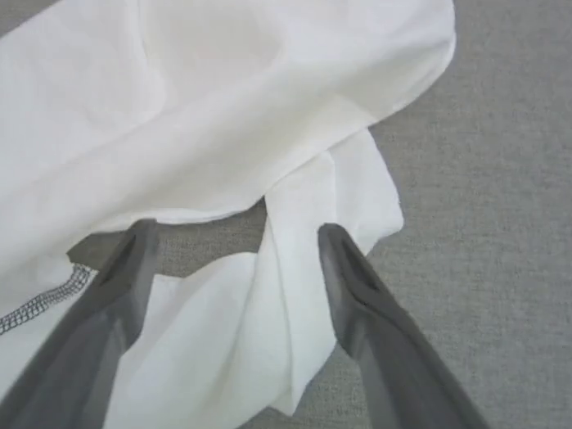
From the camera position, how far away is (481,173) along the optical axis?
19.6 cm

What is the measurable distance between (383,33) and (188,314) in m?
0.129

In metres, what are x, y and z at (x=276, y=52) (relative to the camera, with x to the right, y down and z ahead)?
(-0.003, -0.057, 0.140)

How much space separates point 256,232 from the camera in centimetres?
18.0

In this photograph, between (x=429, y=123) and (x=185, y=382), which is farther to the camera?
(x=429, y=123)

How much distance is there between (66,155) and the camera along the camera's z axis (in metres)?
0.154

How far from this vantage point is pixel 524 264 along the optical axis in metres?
0.186

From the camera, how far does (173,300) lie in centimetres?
15.9

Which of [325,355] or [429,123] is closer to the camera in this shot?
[325,355]

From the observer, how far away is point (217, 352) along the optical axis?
153 mm

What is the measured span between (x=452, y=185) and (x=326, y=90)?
7.8 cm

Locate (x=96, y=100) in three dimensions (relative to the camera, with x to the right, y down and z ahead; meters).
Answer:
(-0.078, -0.047, 0.156)

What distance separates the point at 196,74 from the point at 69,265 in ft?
0.320

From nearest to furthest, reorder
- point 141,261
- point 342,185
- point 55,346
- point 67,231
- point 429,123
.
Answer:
point 55,346
point 141,261
point 67,231
point 342,185
point 429,123

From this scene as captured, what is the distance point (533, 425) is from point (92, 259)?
189 mm

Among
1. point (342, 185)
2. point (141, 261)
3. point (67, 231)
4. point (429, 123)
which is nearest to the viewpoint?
point (141, 261)

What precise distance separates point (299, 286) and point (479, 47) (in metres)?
0.163

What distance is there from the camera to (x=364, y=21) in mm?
154

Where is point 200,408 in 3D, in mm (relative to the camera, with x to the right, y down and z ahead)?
(-32, 73, 151)

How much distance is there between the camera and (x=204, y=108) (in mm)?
140

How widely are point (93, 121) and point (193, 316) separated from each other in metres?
0.089

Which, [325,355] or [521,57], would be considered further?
[521,57]

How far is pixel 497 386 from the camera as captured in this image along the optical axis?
0.170 m
